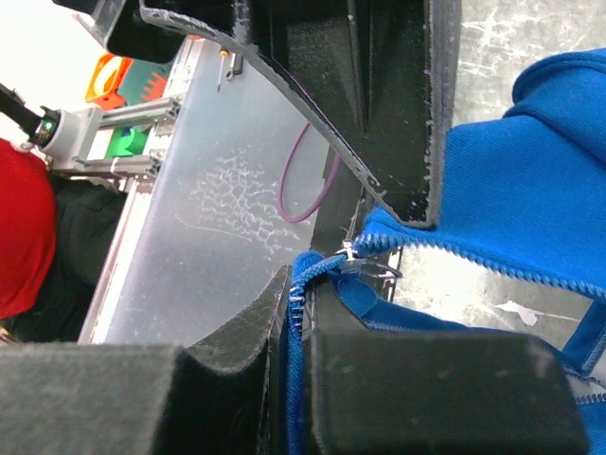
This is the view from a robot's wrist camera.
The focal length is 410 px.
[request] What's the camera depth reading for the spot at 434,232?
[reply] I'd say 5.2 in.
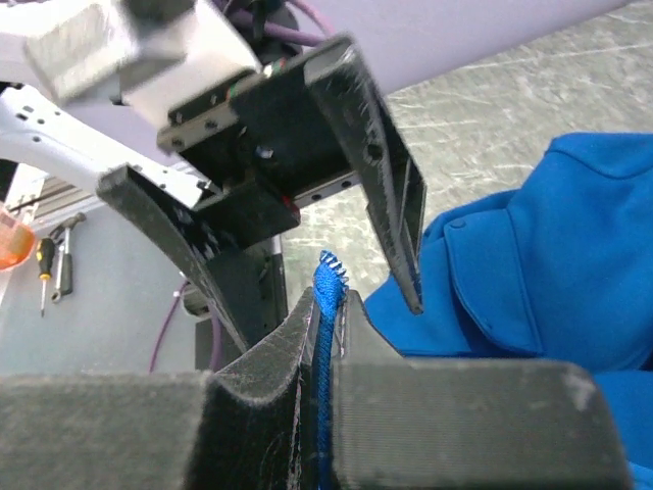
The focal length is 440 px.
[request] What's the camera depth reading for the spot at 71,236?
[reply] I'd say 31.4 in.
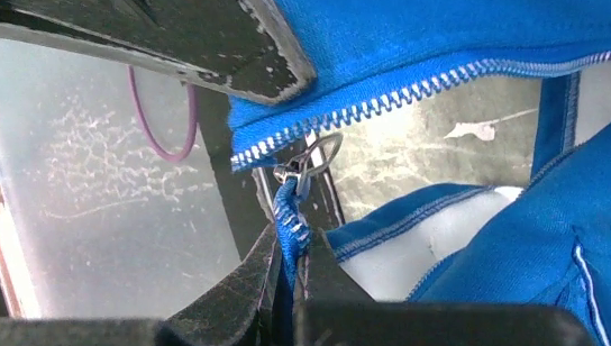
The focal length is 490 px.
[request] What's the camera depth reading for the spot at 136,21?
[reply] I'd say 4.3 in.
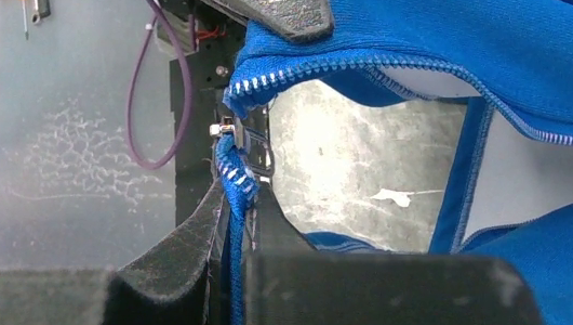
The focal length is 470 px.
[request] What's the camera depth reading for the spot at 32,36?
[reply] I'd say 27.0 in.
